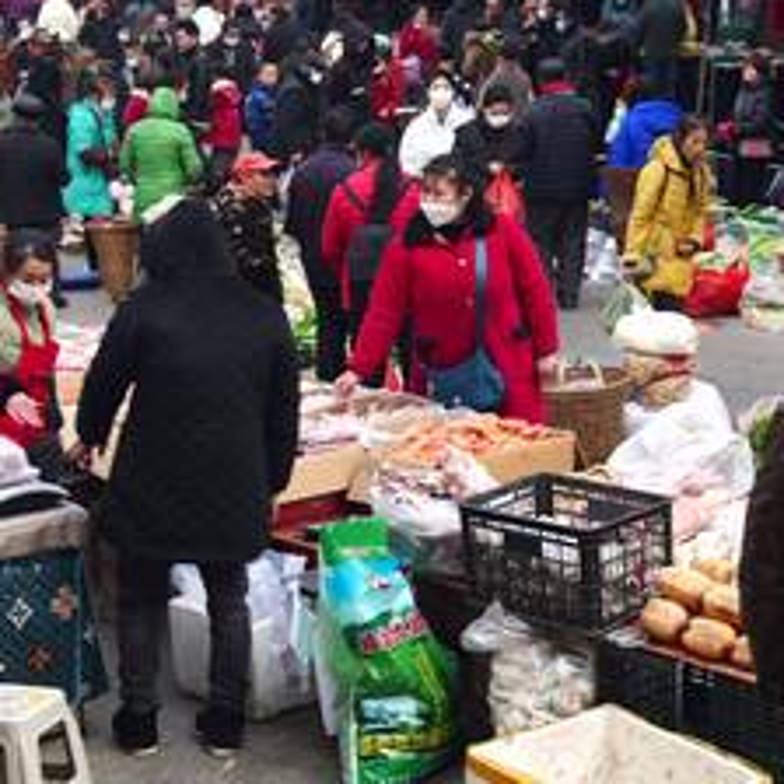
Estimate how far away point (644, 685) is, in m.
5.945
